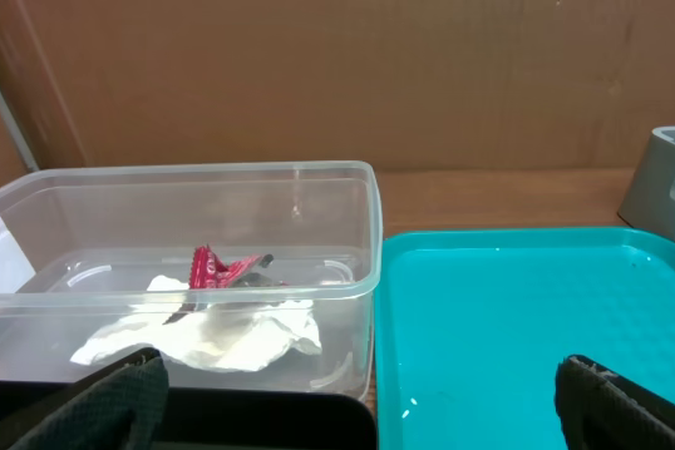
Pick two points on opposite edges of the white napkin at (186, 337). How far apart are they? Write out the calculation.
True size ≈ 14.3 cm
Opposite edges: (87, 340), (317, 334)
Apparent size = √((317 − 87)² + (340 − 334)²) = 230 px
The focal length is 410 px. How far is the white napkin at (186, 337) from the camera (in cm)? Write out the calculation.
Distance from the camera = focal length × true size ÷ apparent size = 410 × 14.3 ÷ 230 = 25.5 cm
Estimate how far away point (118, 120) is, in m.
0.595
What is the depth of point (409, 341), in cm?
32.1
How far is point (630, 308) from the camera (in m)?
0.343
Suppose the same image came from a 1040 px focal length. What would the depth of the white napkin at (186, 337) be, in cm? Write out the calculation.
Distance from the camera = focal length × true size ÷ apparent size = 1040 × 14.3 ÷ 230 = 64.7 cm
